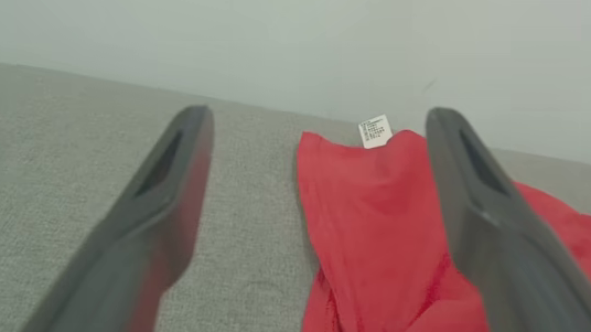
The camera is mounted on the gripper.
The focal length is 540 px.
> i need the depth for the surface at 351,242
32 cm.
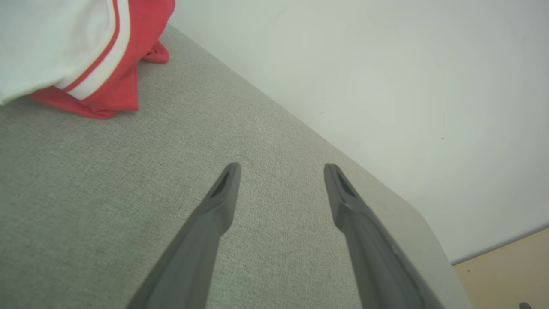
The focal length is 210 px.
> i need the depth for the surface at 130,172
17 cm.
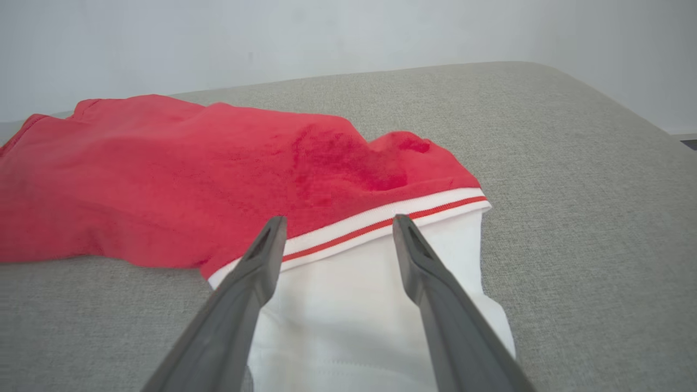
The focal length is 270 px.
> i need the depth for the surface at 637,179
19 cm.
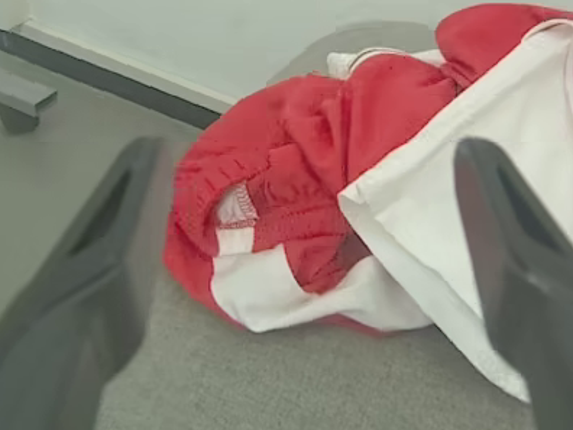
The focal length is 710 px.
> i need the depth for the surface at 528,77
30 cm.
